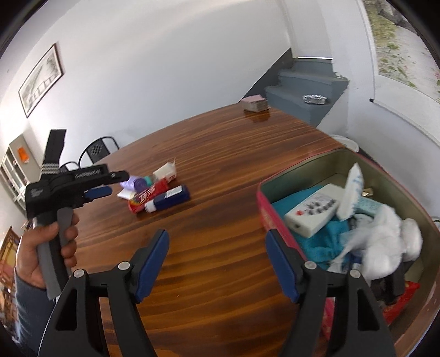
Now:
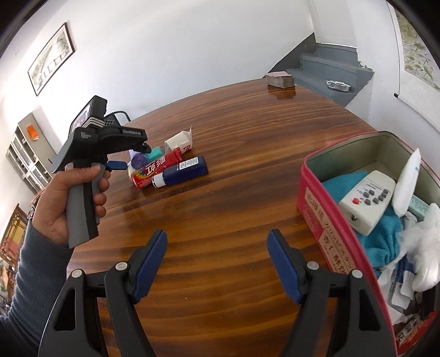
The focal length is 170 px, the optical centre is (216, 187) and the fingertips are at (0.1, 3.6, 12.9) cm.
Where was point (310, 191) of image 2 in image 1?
[263, 209]
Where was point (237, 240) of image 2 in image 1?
[215, 249]
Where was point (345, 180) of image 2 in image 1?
[298, 196]
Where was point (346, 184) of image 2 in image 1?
[298, 199]
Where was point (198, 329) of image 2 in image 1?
[188, 319]
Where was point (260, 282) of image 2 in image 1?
[234, 279]
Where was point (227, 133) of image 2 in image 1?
[206, 161]
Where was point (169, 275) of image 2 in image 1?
[164, 279]
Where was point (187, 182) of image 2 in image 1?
[173, 206]
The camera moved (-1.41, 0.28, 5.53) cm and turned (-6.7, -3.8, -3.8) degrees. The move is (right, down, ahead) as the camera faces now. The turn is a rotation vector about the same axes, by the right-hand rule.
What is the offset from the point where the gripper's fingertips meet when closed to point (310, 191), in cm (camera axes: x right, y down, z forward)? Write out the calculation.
Same point in image 1: (263, 209)
Lens distortion: too large to triangulate
Depth by eye ≈ 13.1 cm
Right of the camera ≈ 8.1 cm
Down from the camera ≈ 0.3 cm
Offset = (right, down, depth) - fingertips = (8.1, 0.3, 13.1) - (0.1, 3.6, 12.9) = (8.0, -3.3, 0.2) cm
Between the fingers? no
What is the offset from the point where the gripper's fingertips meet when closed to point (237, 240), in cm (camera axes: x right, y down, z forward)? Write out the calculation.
Same point in image 1: (215, 249)
Lens distortion: too large to triangulate
Depth by eye ≈ 16.6 cm
Right of the camera ≈ 2.1 cm
Down from the camera ≈ 5.4 cm
Offset = (right, down, depth) - fingertips = (2.1, 5.4, 16.6) - (0.1, 3.6, 12.9) = (2.0, 1.8, 3.7) cm
Between the fingers? no
